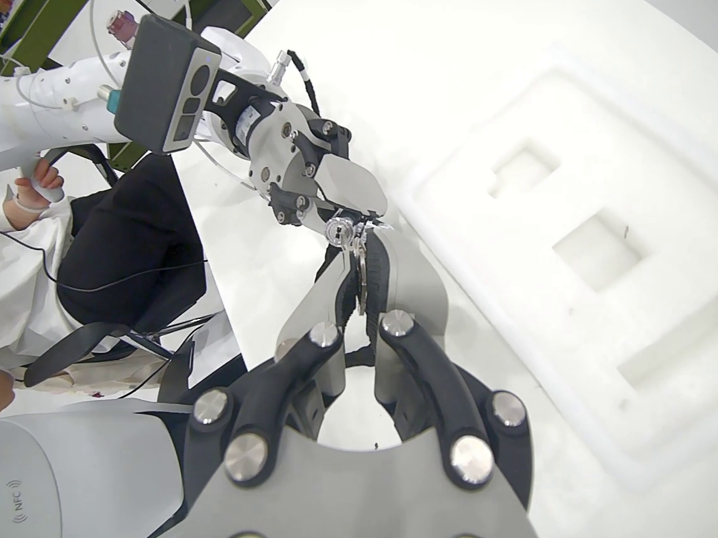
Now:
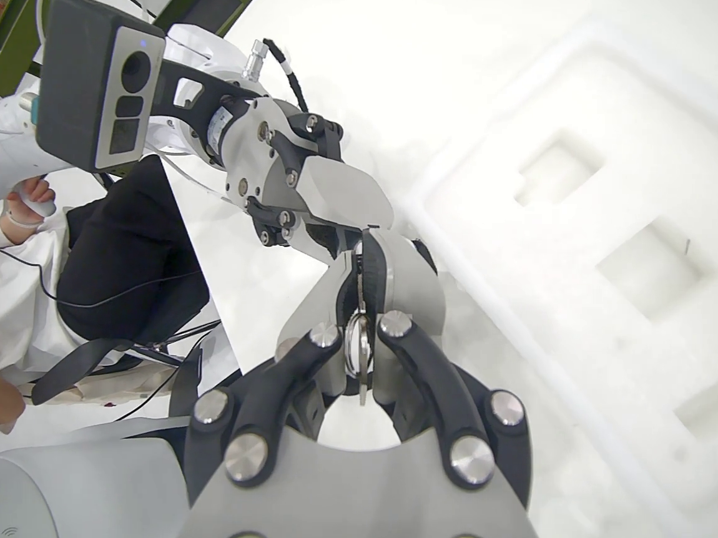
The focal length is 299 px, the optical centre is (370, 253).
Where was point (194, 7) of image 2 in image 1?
[205, 14]
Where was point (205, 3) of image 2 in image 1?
[216, 11]
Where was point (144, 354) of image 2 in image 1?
[138, 342]
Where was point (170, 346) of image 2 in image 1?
[162, 338]
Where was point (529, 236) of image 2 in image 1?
[500, 223]
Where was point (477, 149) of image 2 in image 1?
[459, 151]
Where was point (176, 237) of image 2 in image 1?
[179, 228]
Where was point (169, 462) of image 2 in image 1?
[164, 440]
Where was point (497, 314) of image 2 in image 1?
[471, 288]
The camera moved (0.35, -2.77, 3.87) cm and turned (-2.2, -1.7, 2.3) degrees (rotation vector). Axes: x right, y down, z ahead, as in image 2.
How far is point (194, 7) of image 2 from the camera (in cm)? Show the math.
In image 1: (205, 14)
Lens distortion: too large to triangulate
Depth by eye: about 101.1 cm
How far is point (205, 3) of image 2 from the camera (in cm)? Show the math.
In image 1: (216, 11)
Lens distortion: too large to triangulate
Depth by eye: about 99.5 cm
